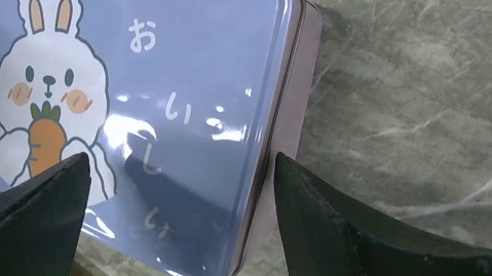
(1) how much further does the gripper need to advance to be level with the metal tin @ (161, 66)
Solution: I'd say 0.025 m.
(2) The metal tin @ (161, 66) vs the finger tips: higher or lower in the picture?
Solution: In the picture, the metal tin @ (161, 66) appears higher than the finger tips.
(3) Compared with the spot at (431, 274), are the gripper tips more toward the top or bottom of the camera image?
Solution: The gripper tips are closer to the top edge than the spot at (431, 274).
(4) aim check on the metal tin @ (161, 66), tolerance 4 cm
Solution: Yes.
